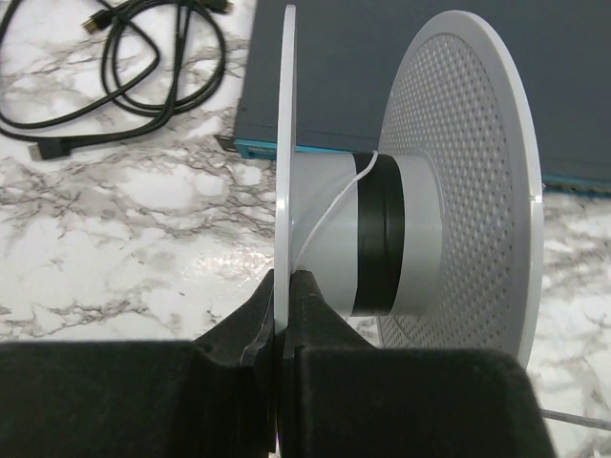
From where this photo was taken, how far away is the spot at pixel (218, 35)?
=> Approximately 408 millimetres.
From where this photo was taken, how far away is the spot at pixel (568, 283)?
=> Approximately 371 millimetres.
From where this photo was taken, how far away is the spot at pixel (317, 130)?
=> Approximately 354 millimetres.
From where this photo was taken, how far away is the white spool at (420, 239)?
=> Approximately 143 millimetres.
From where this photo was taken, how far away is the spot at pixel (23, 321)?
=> Approximately 379 millimetres.
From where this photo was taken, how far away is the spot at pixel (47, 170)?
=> Approximately 400 millimetres.
